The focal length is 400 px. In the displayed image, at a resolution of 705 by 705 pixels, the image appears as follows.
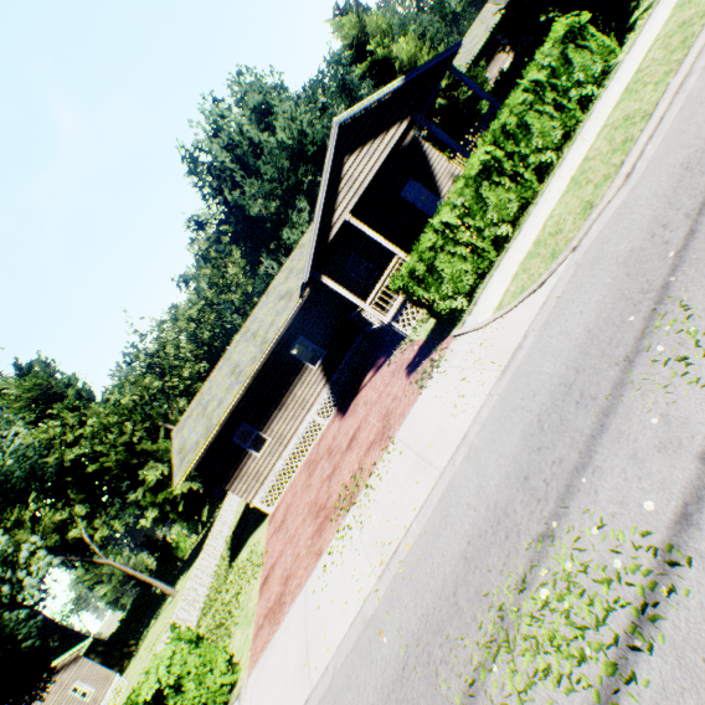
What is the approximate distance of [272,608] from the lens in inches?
438

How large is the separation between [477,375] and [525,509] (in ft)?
11.5

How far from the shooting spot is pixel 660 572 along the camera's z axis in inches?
124

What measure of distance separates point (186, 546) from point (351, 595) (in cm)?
6773

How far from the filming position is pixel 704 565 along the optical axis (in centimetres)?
297

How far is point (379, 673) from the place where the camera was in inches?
217

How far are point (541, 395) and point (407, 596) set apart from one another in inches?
140

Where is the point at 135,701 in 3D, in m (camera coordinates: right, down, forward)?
(-5.17, 8.31, 9.57)

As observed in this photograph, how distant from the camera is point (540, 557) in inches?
168

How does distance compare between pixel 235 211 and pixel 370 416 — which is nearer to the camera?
pixel 370 416

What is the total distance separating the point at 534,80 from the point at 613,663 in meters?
13.4

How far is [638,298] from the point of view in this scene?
17.0 ft

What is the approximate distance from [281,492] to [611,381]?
60.3ft

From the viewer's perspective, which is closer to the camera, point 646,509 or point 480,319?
point 646,509

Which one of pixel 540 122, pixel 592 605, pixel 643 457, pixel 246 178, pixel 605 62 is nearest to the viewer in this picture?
pixel 592 605

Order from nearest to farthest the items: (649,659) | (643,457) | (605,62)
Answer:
(649,659), (643,457), (605,62)

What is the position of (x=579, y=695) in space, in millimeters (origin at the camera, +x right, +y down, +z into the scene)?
(1793, 2717, 3220)

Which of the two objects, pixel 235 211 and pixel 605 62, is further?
pixel 235 211

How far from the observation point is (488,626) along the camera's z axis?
4.36 meters

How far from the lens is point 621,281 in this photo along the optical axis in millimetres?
5700

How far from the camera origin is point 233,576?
59.6 ft

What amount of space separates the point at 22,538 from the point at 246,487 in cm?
2883

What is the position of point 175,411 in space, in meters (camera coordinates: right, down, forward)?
(-18.93, 6.27, 42.38)
